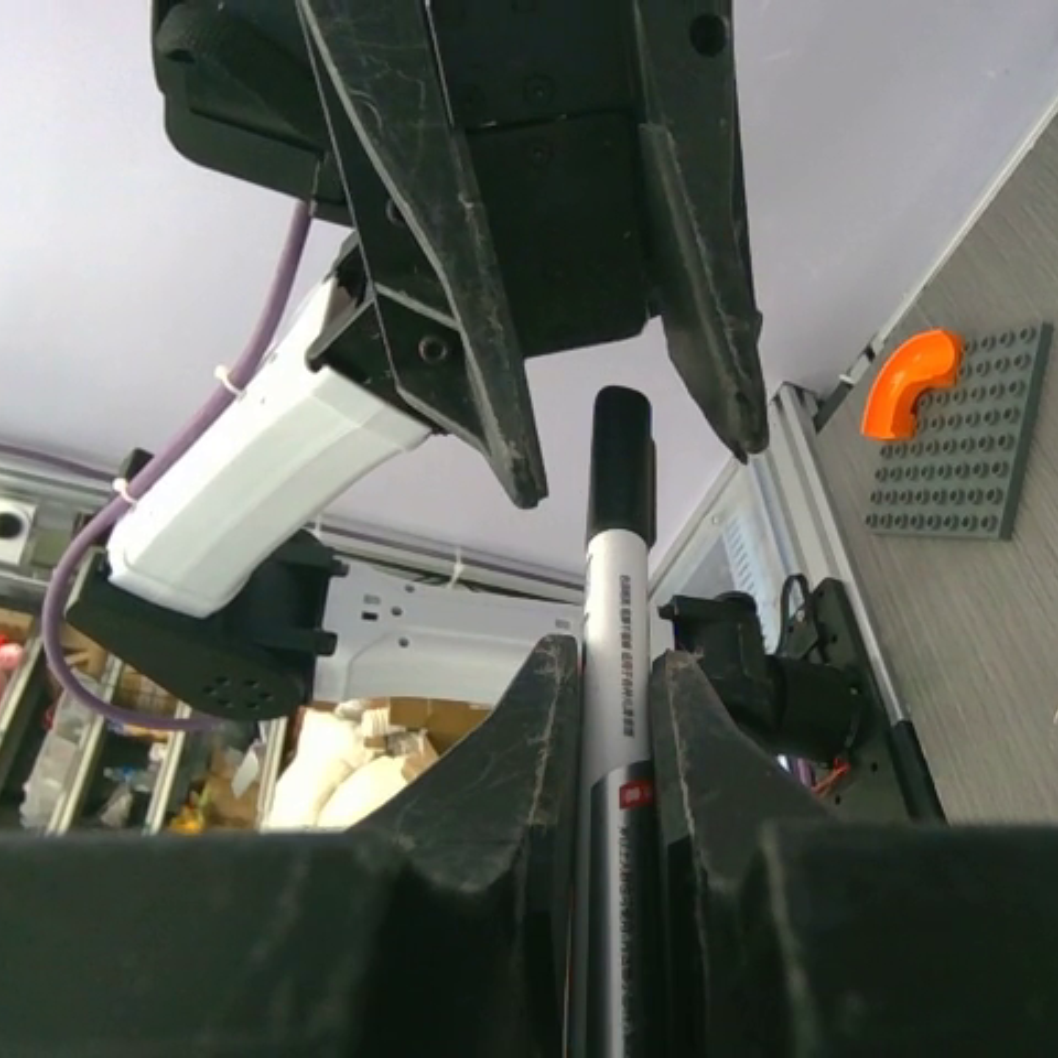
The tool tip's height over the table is 33.0 centimeters.
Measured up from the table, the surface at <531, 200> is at 35.0 centimeters.
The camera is 38.7 centimeters above the table.
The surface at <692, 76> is 33.4 centimeters above the table.
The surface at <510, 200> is 35.4 centimeters above the table.
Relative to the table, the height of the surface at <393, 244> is 37.5 centimeters.
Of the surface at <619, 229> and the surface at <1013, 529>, the surface at <619, 229> is higher.
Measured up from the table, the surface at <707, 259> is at 32.7 centimeters.
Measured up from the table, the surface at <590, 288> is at 33.1 centimeters.
